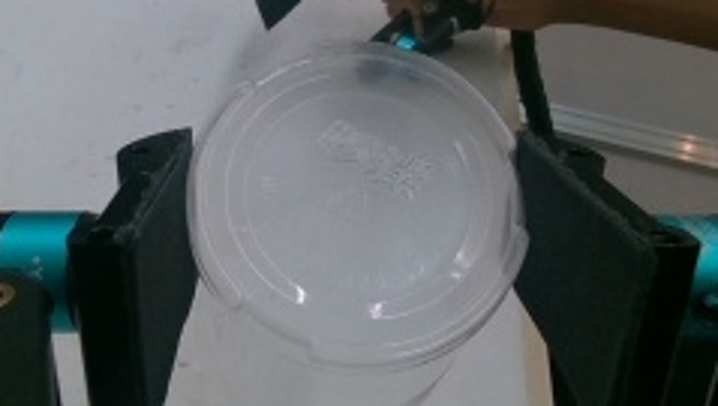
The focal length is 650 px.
Which is at less depth: point (124, 365) or the cup located at (355, 175)? I'd say point (124, 365).
Would you say point (596, 49) or point (596, 281) is farther from the camera? That's point (596, 49).
How much farther off is point (431, 239) than point (97, 254)? 26 mm behind.
Depth comparison between point (334, 91) and point (710, 139): which is farther? I'd go with point (710, 139).
